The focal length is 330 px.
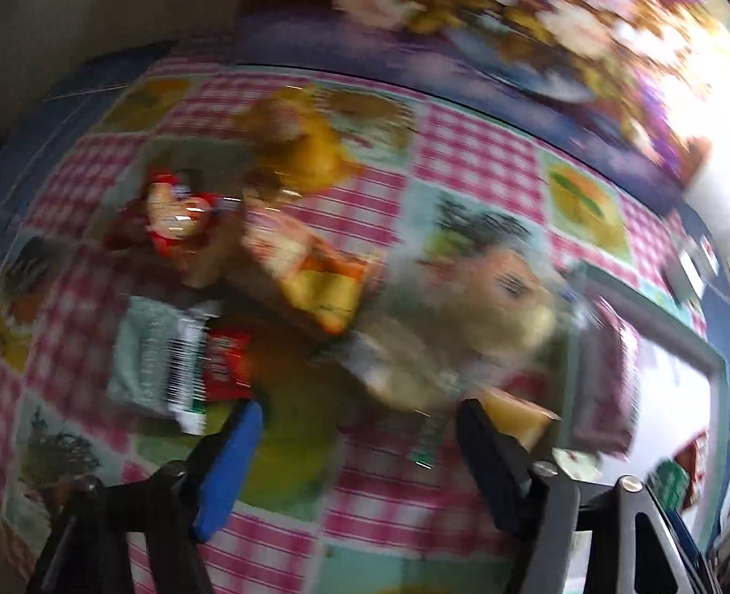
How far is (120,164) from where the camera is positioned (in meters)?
0.224

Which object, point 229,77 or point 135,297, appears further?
point 229,77

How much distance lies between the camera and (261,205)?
17.1 cm

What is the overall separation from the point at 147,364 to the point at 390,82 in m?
0.342

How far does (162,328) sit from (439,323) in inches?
5.75

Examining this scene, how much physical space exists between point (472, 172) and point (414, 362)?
182mm

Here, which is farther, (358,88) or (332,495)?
(358,88)

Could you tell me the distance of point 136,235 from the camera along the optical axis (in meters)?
0.158

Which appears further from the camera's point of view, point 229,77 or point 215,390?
point 229,77

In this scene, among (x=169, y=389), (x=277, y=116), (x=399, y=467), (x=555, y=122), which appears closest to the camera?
(x=169, y=389)

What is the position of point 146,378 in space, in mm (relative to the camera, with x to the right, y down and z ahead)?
(-113, 41, 138)

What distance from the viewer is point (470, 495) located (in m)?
0.158

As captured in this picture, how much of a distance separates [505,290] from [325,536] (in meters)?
0.162

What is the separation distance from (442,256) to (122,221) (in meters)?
0.213

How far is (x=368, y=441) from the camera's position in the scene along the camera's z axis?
0.166 metres

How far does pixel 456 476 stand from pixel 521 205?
21.8 centimetres

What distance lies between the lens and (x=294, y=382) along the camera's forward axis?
174 mm

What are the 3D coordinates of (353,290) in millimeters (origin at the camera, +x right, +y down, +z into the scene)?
(-6, -3, 172)

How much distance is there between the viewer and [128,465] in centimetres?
13.8

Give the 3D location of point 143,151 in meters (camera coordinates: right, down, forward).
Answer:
(-0.204, -0.140, 0.231)

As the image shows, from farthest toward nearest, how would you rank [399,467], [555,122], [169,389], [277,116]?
[555,122]
[277,116]
[399,467]
[169,389]

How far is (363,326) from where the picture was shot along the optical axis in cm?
16.8

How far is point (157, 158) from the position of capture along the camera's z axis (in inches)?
8.99
